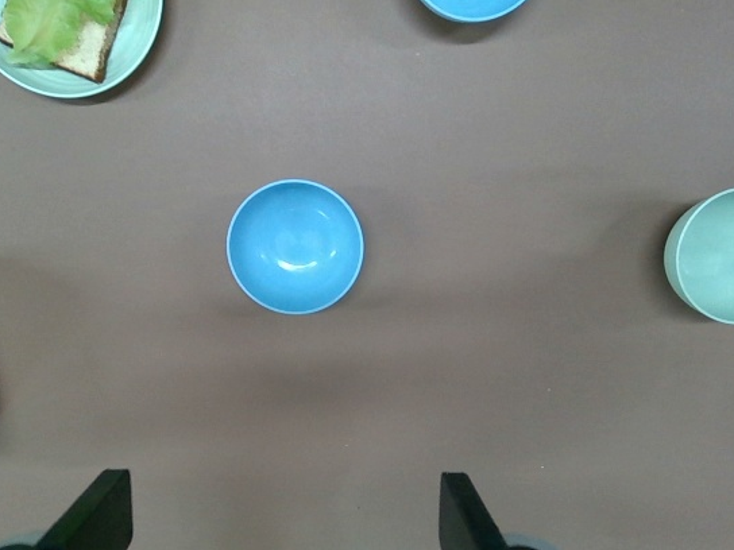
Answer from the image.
the blue bowl near (294, 236) forward distance from tips along the tool axis ... 39 cm
Camera frame vertical offset sign from the tool axis for the blue bowl near (294, 236) ... up
